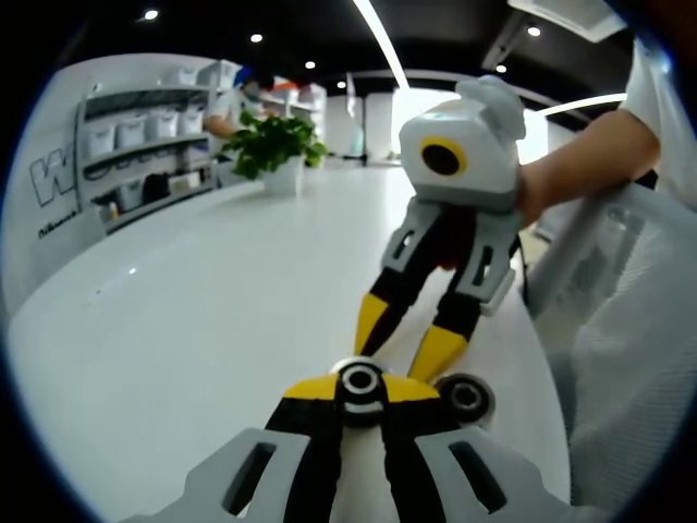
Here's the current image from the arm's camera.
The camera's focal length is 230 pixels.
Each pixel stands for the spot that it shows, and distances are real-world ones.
what is distance between the spot at pixel 447,203 and the spot at pixel 170,328
Round it. 27 cm.
Determine the distance from the wheel located at 359,381 to the spot at pixel 442,302. Round it. 7 cm.
Please tell me the depth of the wheel located at 359,381 as seen from the camera. Round it. 12 cm.
how far away is the spot at pixel 425,224 from the camera in this shot
Round it. 16 cm.
What's the distance from my viewpoint to the spot at pixel 227,146? Round it. 60 cm.
How far is the spot at pixel 509,423 from me, looking through this camera? Round it. 10 cm.
Can you estimate how far the spot at pixel 509,423 is from the spot at pixel 467,105? Round it. 20 cm.
The spot at pixel 467,105 or the spot at pixel 170,328: which one is nearer the camera? The spot at pixel 467,105.
